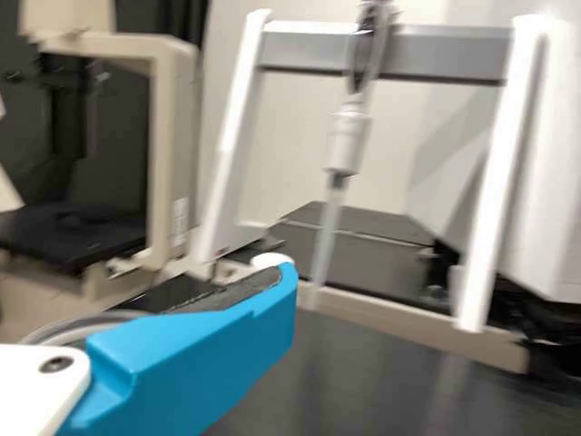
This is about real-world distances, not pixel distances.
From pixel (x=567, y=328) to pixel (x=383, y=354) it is 15.7 centimetres.
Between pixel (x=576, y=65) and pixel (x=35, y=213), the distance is 59.9 centimetres.
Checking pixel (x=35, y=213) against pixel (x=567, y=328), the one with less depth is pixel (x=567, y=328).
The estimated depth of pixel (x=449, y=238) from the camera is 48.6 centimetres.
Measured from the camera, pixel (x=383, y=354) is 31.8 centimetres away.
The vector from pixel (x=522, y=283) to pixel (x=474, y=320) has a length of 5.2 centimetres.
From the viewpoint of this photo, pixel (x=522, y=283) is 35.3 centimetres away.
